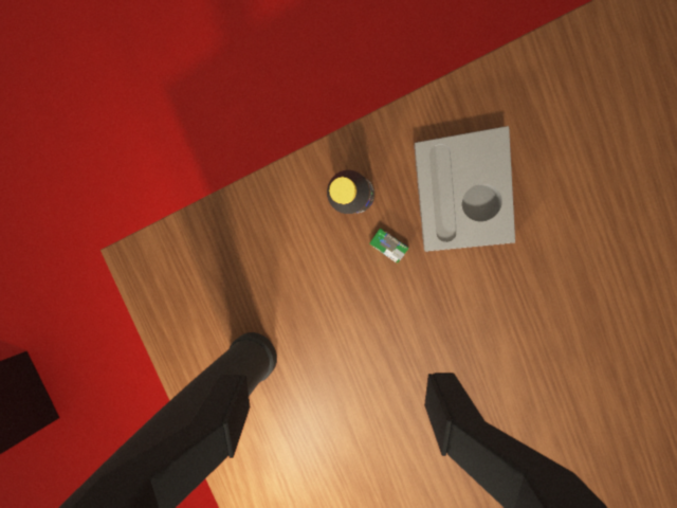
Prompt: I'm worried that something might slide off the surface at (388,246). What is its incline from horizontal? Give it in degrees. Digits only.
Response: 0

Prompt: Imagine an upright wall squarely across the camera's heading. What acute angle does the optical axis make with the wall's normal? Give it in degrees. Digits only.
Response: 75

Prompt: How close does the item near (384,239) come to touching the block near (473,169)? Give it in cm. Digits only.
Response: 2.2

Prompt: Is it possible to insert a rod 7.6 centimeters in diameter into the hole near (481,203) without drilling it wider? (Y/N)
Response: N

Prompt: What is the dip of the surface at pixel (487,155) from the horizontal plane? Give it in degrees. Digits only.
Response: 0

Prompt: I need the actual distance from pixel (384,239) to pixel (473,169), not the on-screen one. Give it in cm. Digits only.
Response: 15.4

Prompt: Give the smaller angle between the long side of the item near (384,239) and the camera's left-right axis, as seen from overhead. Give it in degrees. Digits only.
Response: 34

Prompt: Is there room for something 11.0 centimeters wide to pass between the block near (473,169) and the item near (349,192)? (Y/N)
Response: N

